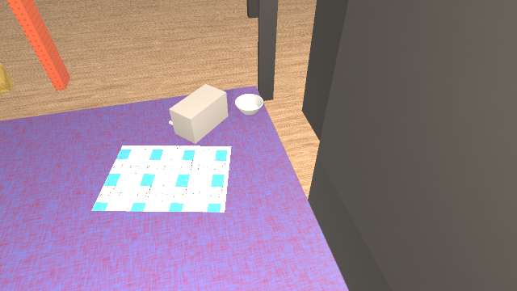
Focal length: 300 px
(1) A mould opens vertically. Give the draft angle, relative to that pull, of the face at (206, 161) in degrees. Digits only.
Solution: 90
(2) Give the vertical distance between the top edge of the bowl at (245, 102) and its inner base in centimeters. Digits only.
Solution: 2.4
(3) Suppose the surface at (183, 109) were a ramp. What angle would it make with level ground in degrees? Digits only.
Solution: 0
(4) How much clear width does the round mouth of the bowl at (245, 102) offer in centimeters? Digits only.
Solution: 8.1
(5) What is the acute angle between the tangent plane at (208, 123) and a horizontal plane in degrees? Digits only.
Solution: 90
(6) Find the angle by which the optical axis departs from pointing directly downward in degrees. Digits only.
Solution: 46
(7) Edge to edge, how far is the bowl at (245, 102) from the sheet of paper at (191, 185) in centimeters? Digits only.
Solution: 13.0
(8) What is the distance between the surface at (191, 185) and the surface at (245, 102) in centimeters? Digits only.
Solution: 34.7
